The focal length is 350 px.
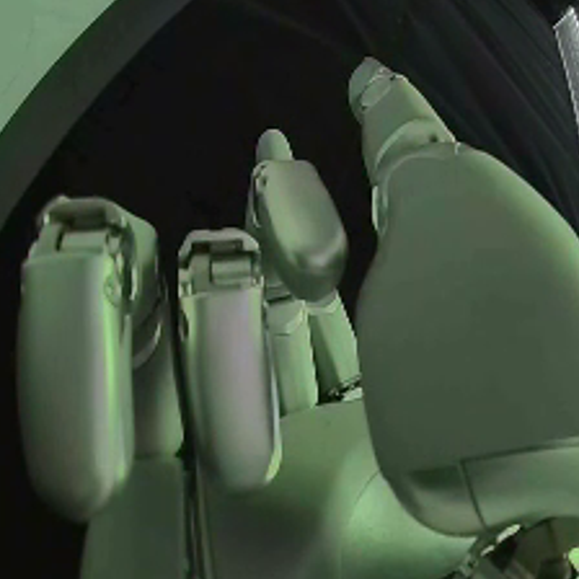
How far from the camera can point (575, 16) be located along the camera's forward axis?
73.36 inches

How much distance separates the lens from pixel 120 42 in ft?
1.010

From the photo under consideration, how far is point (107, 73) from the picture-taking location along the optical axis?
1.045 feet

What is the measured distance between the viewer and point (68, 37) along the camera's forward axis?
221mm

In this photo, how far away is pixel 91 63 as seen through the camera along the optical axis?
0.928ft
